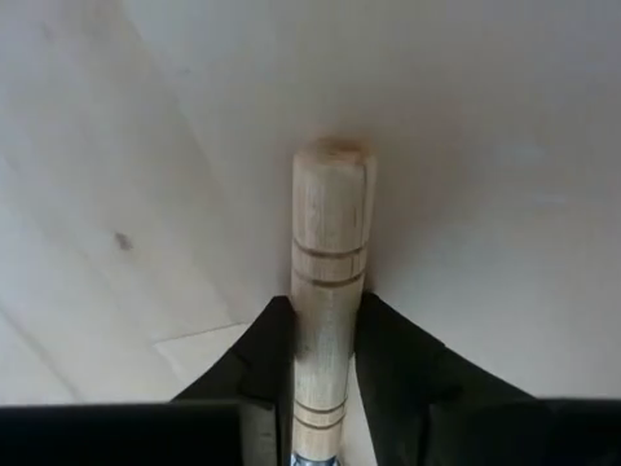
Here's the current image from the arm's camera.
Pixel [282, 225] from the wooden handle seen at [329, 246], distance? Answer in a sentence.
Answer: The segment joining pixel [282, 225] and the wooden handle seen at [329, 246] has a length of 14 millimeters.
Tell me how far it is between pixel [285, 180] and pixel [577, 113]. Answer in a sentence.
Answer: The real-world distance between pixel [285, 180] and pixel [577, 113] is approximately 53 millimeters.
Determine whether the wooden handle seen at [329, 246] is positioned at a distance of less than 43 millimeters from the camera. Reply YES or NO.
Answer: NO
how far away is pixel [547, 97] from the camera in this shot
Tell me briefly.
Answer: The distance between the lens and pixel [547, 97] is 73 millimeters.
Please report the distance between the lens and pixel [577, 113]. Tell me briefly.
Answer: Pixel [577, 113] lies at roughly 74 millimeters from the camera.
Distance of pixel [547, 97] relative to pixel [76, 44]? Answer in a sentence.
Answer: Measured in 3D, the distance from pixel [76, 44] to pixel [547, 97] is 86 millimeters.
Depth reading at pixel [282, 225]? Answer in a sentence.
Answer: The estimated depth of pixel [282, 225] from the camera is 92 millimeters.
